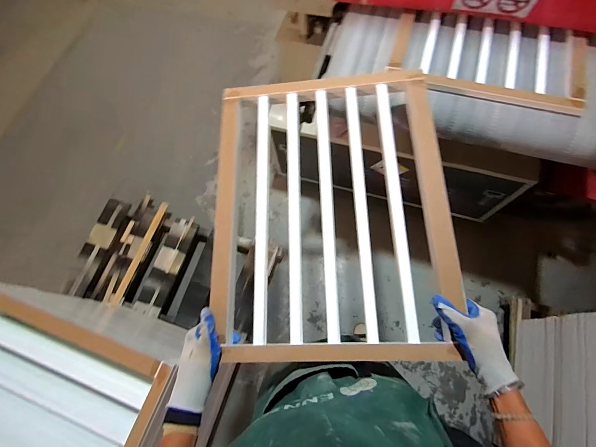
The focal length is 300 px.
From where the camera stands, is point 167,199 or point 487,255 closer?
point 487,255

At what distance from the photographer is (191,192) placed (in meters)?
1.924

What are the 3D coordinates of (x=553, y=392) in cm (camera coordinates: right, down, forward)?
(89.2, 59.3, 105.2)

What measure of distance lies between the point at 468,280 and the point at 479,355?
1268mm

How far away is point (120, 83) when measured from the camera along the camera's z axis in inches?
86.08

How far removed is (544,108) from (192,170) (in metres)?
1.752

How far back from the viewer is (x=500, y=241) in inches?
62.99

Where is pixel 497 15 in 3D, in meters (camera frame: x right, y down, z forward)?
(0.565, -0.587, 0.850)

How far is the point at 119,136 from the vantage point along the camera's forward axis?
2202mm

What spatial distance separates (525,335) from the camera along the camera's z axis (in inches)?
49.77

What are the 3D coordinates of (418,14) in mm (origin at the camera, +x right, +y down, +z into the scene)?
(360, -627, 902)

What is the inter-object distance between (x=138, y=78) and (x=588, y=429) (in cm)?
289.7

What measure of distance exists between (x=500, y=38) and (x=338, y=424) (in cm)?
103.5

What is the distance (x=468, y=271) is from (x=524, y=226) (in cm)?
35.8

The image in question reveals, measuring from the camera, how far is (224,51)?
2511mm

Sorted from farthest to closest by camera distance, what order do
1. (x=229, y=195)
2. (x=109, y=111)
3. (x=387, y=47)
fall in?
(x=109, y=111), (x=387, y=47), (x=229, y=195)

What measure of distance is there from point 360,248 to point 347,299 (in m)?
0.102

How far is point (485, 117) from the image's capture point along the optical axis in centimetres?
76.5

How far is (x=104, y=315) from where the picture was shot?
1510 millimetres

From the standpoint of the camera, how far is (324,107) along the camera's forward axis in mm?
710

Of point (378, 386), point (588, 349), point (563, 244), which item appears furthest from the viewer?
point (563, 244)

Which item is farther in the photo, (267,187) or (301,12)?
(301,12)

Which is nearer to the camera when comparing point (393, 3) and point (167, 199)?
point (393, 3)
